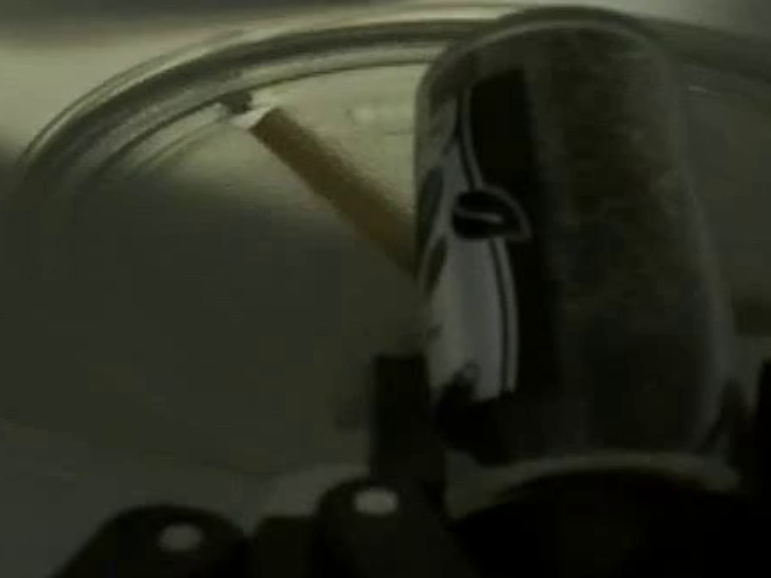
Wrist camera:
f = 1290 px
- distance camera to the spice bottle: 171 millimeters
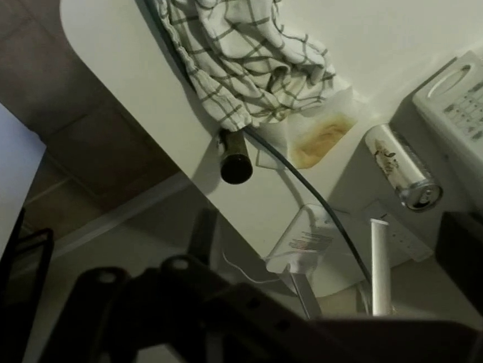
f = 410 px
- distance camera to the silver can: 578 millimeters
